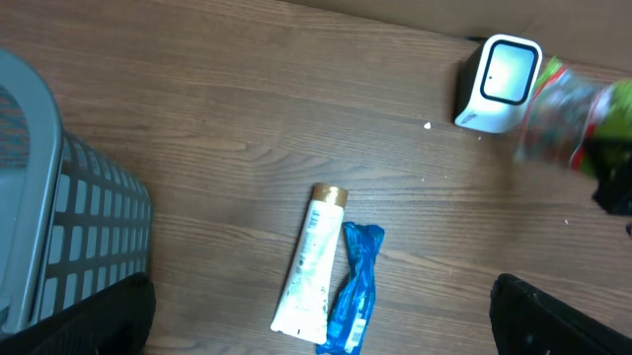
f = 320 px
Input: the depth at point (x=325, y=38), in mm? Leave out the unit.
Output: 528
Input: Who's farther from the camera here, point (x=337, y=18) or point (x=270, y=276)?
Output: point (x=337, y=18)
Input: Compute the depth of point (x=322, y=314) in camera coordinates. Answer in mm. Leave out the unit.
Output: 433
Input: Assess if point (x=549, y=182) is at a larger distance from the camera than point (x=10, y=172). (Y/N)
Output: Y
Input: How much distance lies between point (x=109, y=135) and point (x=322, y=314), point to point, in mm? Leave out the unit.
Output: 405
Input: Between point (x=549, y=182) and point (x=337, y=18), what's the distance, in mm? Leave out the unit.
Output: 443
Input: Depth to point (x=109, y=135), please. Answer in mm. Leave out the unit.
Output: 474
